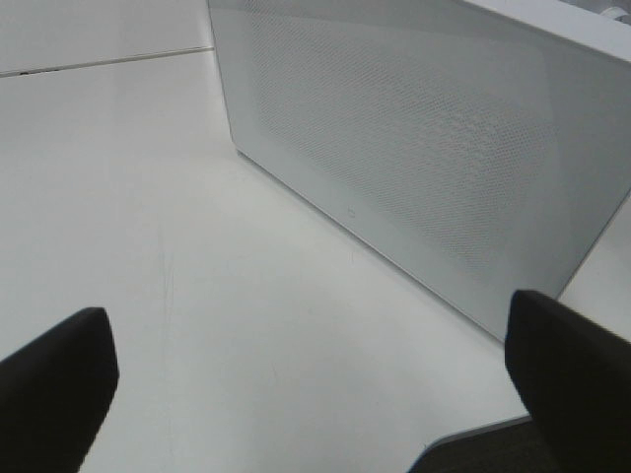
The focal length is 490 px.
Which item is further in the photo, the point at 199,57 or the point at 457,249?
the point at 199,57

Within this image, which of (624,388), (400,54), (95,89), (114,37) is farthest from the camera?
(114,37)

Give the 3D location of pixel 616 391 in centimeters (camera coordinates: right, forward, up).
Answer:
(5.1, 8.3, -3.0)

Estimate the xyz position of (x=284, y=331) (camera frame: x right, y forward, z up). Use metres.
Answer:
(-0.024, 0.397, -0.095)

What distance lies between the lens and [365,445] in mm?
338

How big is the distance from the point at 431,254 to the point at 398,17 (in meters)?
0.184

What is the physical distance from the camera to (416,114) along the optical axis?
1.017ft

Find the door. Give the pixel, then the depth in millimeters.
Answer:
[424, 148], 322 millimeters

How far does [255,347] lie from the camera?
1.275 ft

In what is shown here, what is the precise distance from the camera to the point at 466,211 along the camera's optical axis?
326 mm

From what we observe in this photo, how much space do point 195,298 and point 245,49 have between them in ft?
0.706

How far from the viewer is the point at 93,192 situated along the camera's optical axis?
1.664ft

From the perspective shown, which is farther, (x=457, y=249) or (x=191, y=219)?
(x=191, y=219)

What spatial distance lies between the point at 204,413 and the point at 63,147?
36.1 cm

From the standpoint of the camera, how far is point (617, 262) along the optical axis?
0.434 meters

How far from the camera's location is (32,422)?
0.288 ft

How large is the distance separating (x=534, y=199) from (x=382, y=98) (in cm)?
11.5

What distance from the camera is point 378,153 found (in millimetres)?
359
